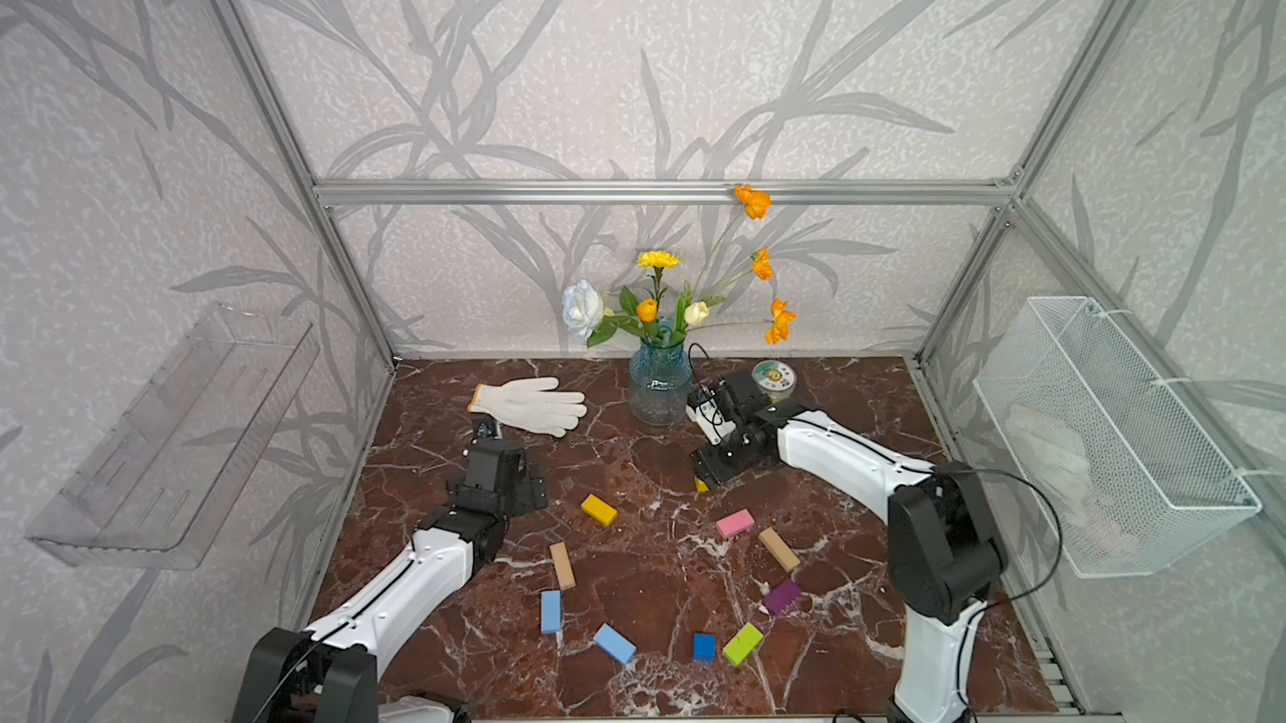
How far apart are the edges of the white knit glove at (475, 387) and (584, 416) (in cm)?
23.7
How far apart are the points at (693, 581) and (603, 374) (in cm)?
48.6
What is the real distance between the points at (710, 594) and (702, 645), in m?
0.081
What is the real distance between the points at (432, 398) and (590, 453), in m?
0.358
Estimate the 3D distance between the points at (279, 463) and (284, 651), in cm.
57.8
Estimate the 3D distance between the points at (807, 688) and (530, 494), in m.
0.489
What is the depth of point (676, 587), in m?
0.910
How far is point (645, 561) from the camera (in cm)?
93.6
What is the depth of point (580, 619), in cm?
87.2
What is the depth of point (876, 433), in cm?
110.9
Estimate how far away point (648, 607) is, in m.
0.889
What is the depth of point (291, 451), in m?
0.939
